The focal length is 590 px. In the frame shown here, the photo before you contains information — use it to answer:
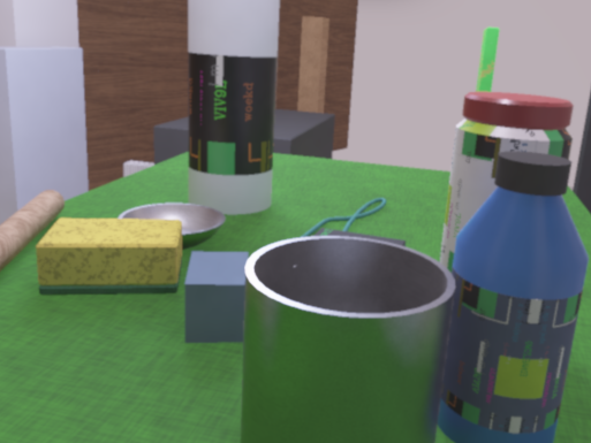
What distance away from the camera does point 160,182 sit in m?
0.707

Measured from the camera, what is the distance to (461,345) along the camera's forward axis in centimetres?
26.4

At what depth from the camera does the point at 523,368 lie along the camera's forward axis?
0.823 feet

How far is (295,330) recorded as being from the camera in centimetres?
21.3

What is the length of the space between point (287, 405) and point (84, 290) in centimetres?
23.0

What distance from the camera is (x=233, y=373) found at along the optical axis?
1.063ft

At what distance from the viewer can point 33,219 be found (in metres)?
0.490

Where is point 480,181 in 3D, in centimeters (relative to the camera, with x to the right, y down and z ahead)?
(10.4, -2.3, 33.1)

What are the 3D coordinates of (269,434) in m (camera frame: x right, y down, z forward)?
(-0.010, 0.082, 0.234)

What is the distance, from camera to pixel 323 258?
0.938 ft

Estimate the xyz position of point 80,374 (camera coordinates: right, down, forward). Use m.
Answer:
(-0.112, 0.080, 0.317)

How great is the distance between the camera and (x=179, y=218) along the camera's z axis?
0.543 m

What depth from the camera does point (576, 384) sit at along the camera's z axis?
0.327 meters
